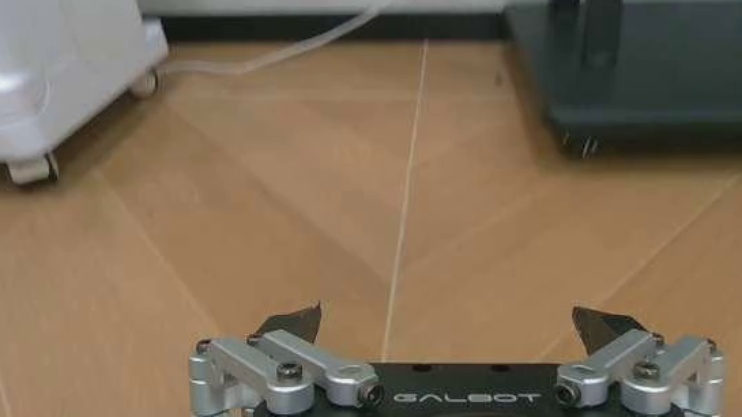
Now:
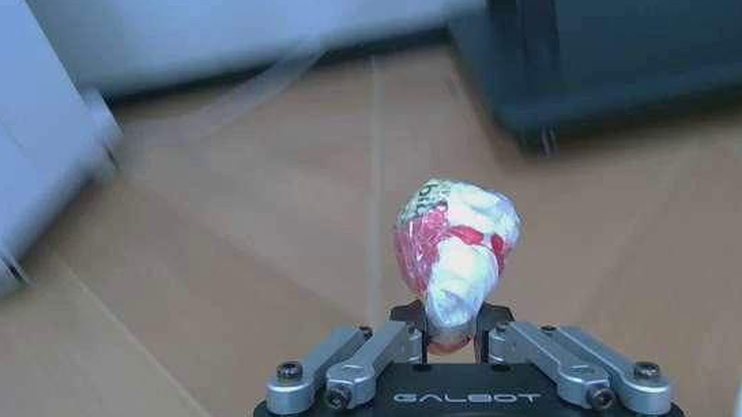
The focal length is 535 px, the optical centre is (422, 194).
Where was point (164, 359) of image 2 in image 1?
[184, 277]
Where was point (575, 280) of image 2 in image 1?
[596, 281]
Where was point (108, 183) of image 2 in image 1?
[145, 100]
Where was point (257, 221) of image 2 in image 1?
[291, 167]
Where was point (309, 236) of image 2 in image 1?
[341, 191]
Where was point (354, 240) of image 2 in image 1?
[384, 203]
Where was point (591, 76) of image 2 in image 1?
[645, 92]
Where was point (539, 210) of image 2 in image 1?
[570, 210]
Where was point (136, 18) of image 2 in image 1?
out of view
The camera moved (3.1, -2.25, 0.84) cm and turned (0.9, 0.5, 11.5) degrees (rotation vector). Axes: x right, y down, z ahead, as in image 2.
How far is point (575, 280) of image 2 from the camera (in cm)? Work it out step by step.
Same point in image 1: (596, 281)
Lens distortion: small
With the camera's turn undone = (596, 281) rotated by (-0.9, -0.5, -11.5) degrees = (606, 253)
Disparity in x = 606 − 575 = 31 px
Pixels from centre = 606 − 422 = 184 px
Depth = (focal length × move right − pixels from centre × move ahead) ÷ disparity = (535 × 3.1 − 184 × 0.84) ÷ 31 = (1658.5 − 154.56) ÷ 31 = 1503.94 ÷ 31 = 48.5 cm
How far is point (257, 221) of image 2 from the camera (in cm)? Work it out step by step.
Same point in image 1: (291, 167)
Lens distortion: small
With the camera's turn undone = (291, 167) rotated by (-0.9, -0.5, -11.5) degrees = (284, 202)
Disparity in x = 284 − 257 = 27 px
Pixels from centre = 284 − 422 = -138 px
Depth = (focal length × move right − pixels from centre × move ahead) ÷ disparity = (535 × 3.1 − (-138) × 0.84) ÷ 27 = (1658.5 − (-115.92)) ÷ 27 = 1774.42 ÷ 27 = 65.7 cm
